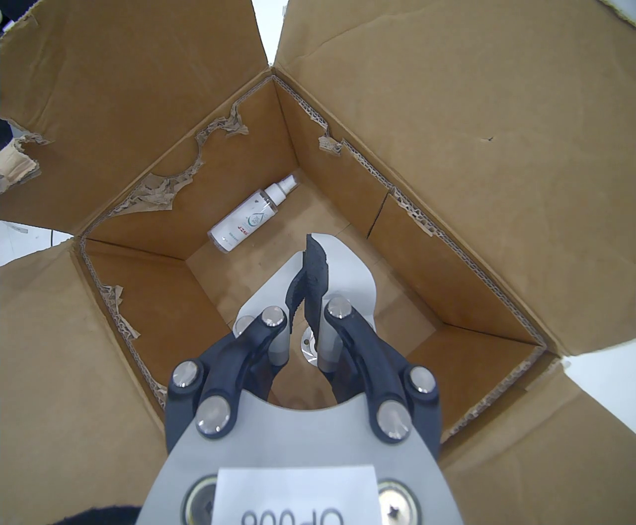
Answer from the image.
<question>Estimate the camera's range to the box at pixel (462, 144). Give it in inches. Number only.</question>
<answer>5.3</answer>
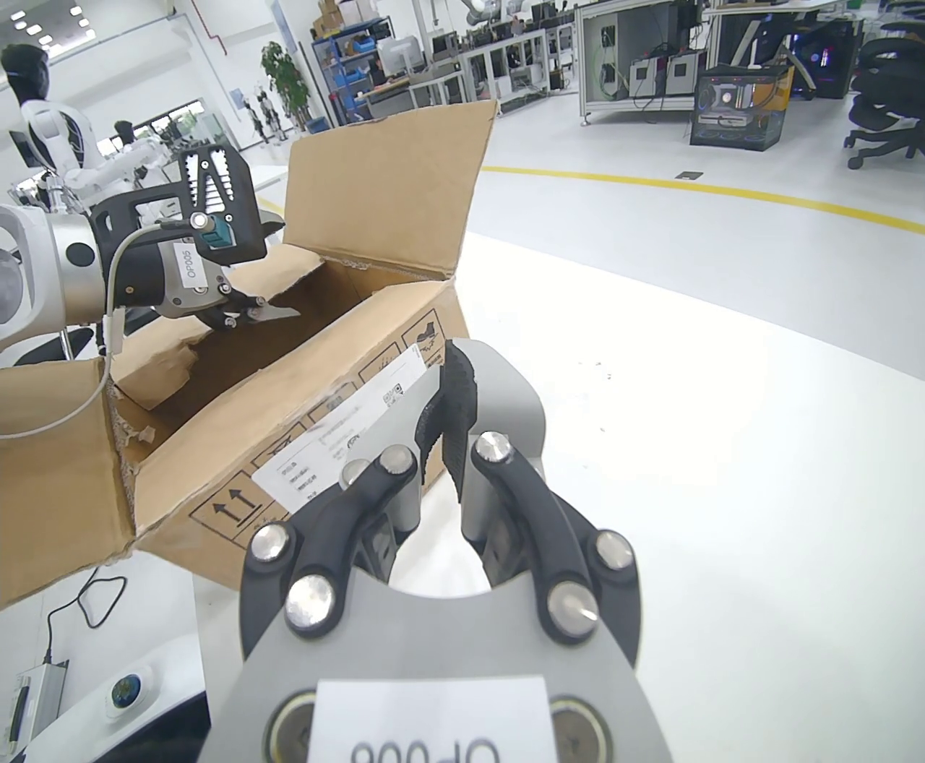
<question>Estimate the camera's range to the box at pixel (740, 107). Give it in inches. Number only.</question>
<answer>73.5</answer>
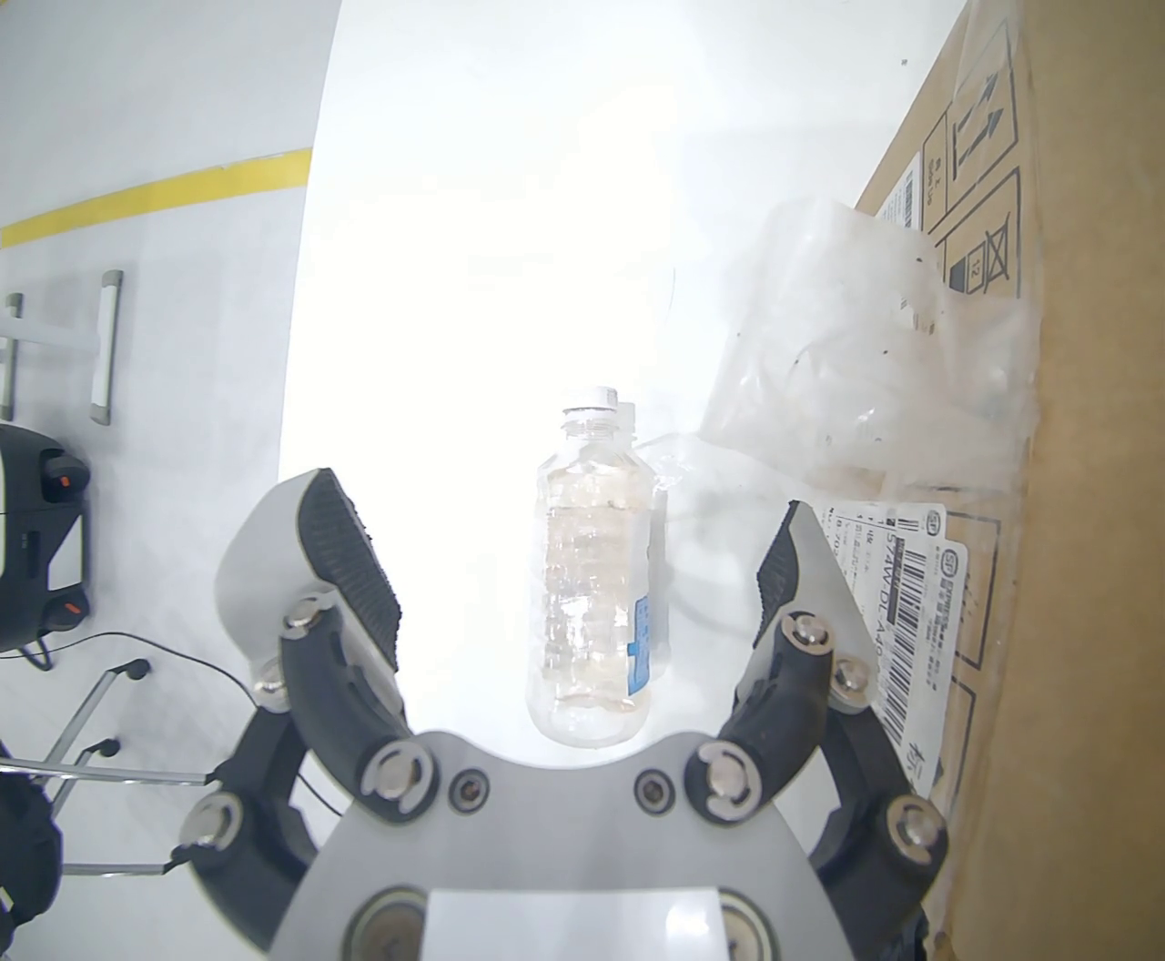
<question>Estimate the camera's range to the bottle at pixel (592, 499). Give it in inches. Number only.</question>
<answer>8.7</answer>
